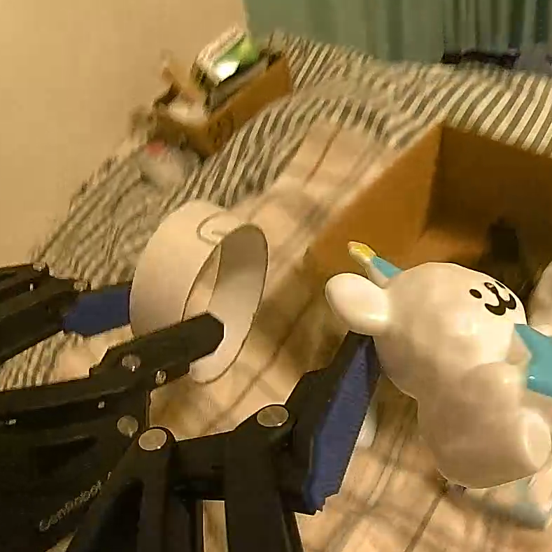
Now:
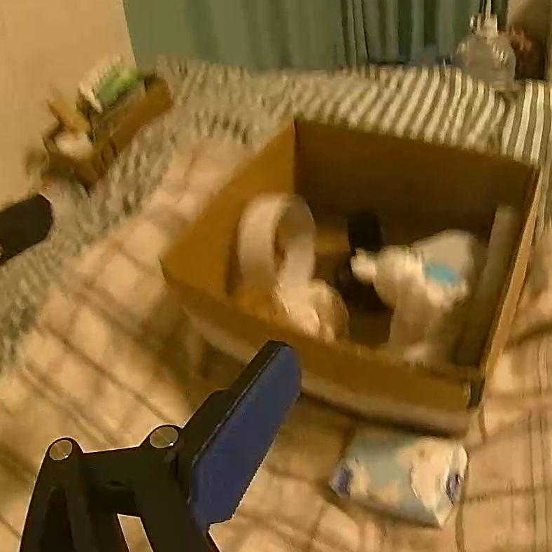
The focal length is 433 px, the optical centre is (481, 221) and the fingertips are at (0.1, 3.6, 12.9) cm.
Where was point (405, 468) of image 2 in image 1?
[525, 473]
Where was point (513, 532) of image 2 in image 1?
out of view
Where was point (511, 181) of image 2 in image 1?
out of view
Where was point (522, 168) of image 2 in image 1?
out of view
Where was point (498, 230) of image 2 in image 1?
out of view
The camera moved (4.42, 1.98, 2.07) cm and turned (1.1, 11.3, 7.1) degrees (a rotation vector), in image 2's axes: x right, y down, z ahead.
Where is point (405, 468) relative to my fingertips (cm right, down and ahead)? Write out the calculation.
In image 1: (525, 473)
Lens distortion: too large to triangulate
Depth ≈ 22.0 cm
Right of the camera ≈ -4.4 cm
Down from the camera ≈ 14.4 cm
From the fingertips = (right, down, depth) − fingertips = (-4.4, 14.4, 22.0) − (0.1, 3.6, 12.9) = (-4.5, 10.8, 9.1) cm
Between the fingers? no
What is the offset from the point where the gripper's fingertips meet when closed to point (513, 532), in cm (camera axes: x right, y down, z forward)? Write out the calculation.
In image 1: out of view, so can't triangulate
Depth ≈ 19.4 cm
Right of the camera ≈ 1.7 cm
Down from the camera ≈ 17.3 cm
From the fingertips = (right, down, depth) − fingertips = (1.7, 17.3, 19.4) − (0.1, 3.6, 12.9) = (1.6, 13.7, 6.5) cm
Between the fingers? no
